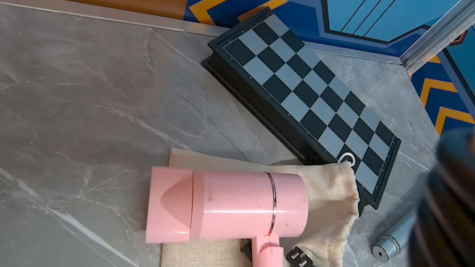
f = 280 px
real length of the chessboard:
12 inches.
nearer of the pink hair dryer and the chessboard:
The pink hair dryer.
